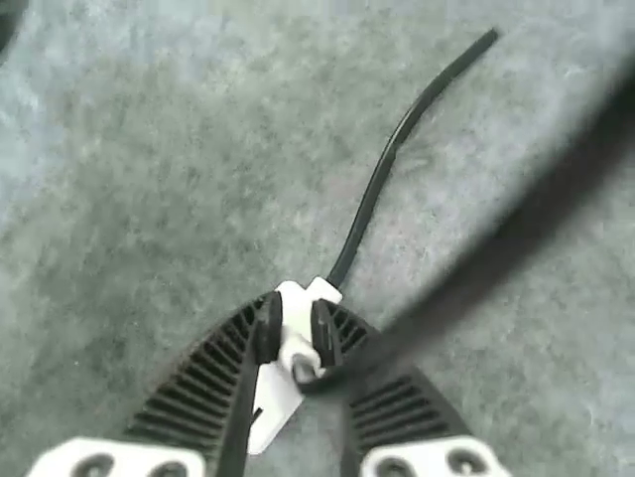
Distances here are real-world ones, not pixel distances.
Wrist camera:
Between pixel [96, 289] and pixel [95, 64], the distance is 3.2 inches.
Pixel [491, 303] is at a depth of 6.5 inches.
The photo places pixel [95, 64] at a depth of 6.5 inches.
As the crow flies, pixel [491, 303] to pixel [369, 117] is 3.2 inches.
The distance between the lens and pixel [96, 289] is 6.1 inches.
